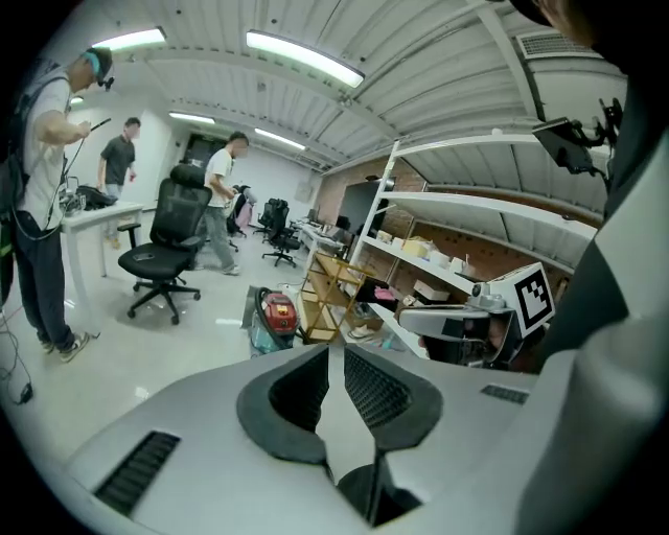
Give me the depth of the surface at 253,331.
99.9 cm
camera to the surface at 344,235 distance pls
290.1 cm
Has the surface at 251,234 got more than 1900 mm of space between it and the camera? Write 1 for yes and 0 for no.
1
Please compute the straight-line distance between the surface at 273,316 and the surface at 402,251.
96.3 cm
